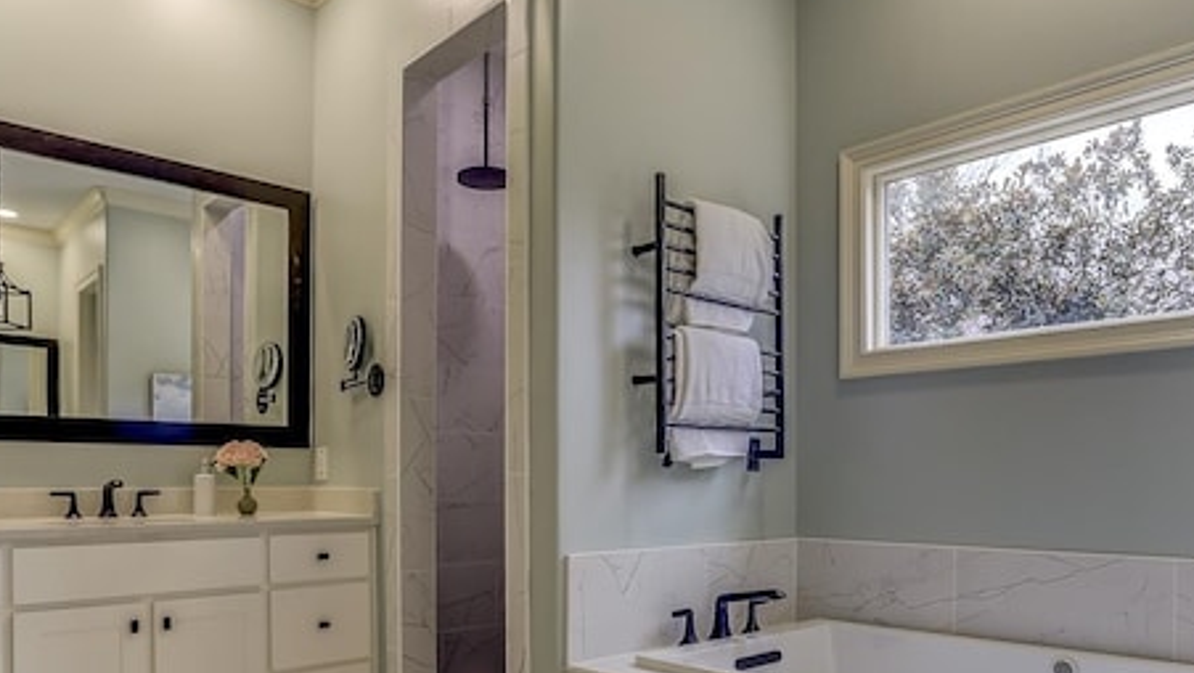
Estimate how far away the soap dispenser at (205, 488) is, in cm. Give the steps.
Opposite edges: (204, 458), (204, 516)
Physical span ≈ 20.1 cm
Span in the image = 516 - 458 = 58 px
Focal length ≈ 850 px
Depth = focal length · physical span / span in the image = 850 · 20.1 / 58 = 294.6 cm
